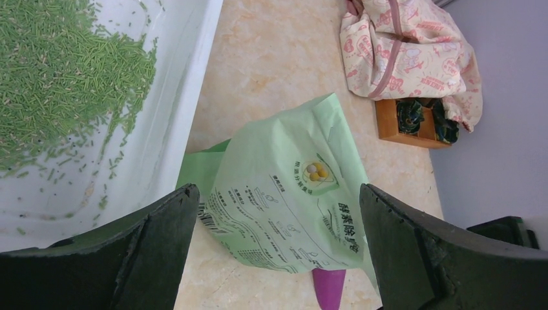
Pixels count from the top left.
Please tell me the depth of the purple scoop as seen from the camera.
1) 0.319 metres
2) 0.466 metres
2)

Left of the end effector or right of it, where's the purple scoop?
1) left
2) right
2)

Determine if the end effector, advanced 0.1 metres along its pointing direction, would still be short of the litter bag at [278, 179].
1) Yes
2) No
2)

